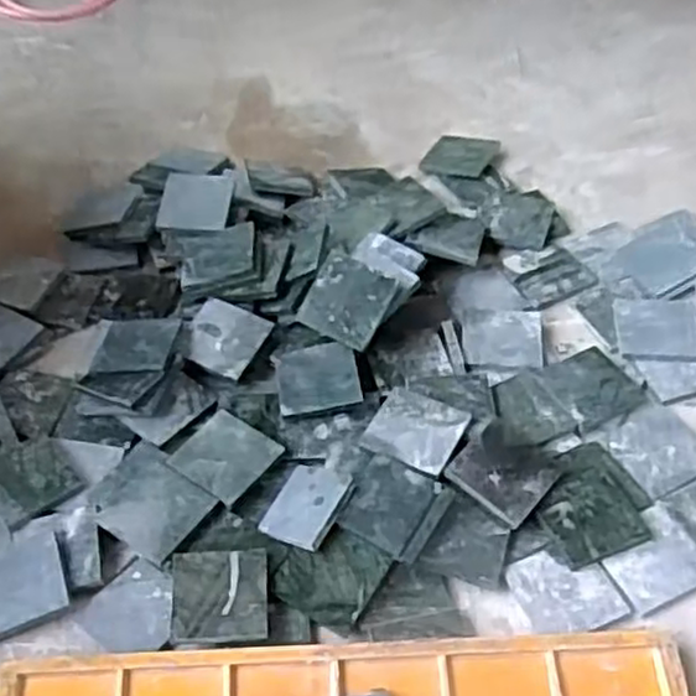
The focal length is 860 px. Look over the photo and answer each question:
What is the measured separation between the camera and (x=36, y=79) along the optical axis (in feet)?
2.419

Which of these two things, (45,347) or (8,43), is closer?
(45,347)

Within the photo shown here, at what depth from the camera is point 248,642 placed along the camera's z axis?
399mm

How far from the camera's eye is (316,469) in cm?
46.3

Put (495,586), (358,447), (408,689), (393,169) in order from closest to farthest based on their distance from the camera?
(408,689) < (495,586) < (358,447) < (393,169)

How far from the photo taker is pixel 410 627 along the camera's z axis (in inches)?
16.38

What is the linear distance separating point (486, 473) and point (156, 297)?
0.818ft

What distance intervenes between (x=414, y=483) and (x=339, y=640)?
9.1 centimetres

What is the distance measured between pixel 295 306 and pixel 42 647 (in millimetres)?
246

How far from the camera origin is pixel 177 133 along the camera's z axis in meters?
0.694

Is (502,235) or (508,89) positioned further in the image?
(508,89)

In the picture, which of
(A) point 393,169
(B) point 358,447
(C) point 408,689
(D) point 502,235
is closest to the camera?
(C) point 408,689

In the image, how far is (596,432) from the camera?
495mm

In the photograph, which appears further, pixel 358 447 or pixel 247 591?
pixel 358 447

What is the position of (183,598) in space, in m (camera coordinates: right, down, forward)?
(-0.083, 0.126, 0.415)

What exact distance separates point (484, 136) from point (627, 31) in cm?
20.0

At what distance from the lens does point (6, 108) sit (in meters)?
0.705

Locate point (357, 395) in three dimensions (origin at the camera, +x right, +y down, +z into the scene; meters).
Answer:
(0.005, 0.029, 0.496)

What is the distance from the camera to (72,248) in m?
0.597

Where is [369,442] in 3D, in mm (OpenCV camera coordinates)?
(12, 53, 473)

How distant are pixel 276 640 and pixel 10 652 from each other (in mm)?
137

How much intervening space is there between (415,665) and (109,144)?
47.4 cm

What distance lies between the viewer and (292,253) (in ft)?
1.837
